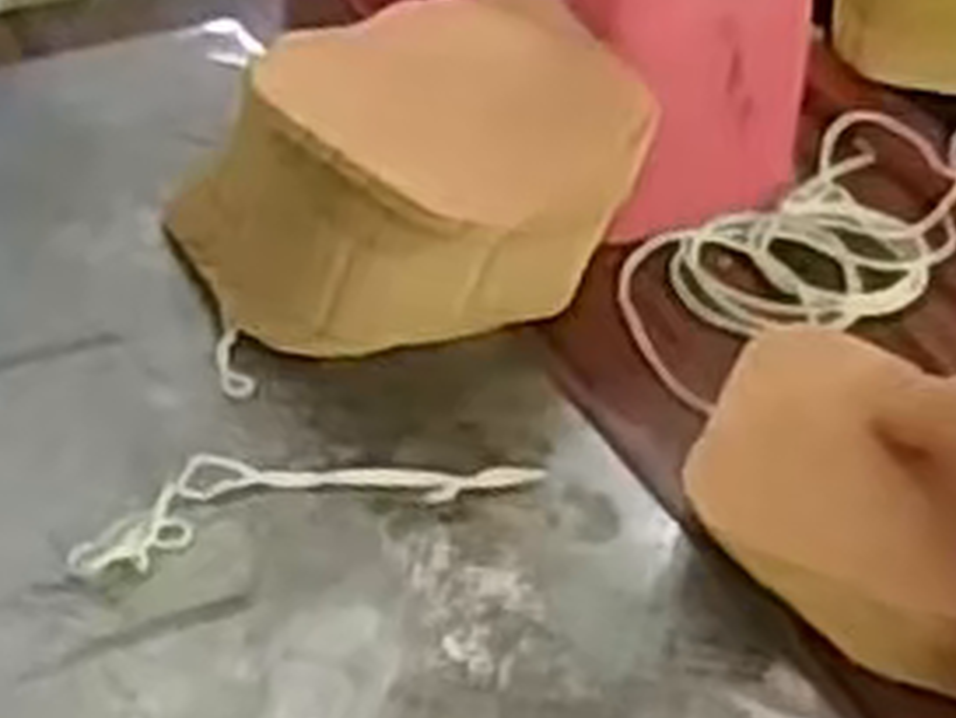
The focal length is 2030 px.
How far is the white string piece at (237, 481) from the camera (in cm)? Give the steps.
Endpoints: (71, 571), (540, 468)
True span ≈ 11.0 cm
Apparent span = sqrt((540 - 71)^2 + (571 - 468)^2) = 480 px
Depth = focal length * true span / apparent span = 2030 * 11.0 / 480 = 46.5 cm
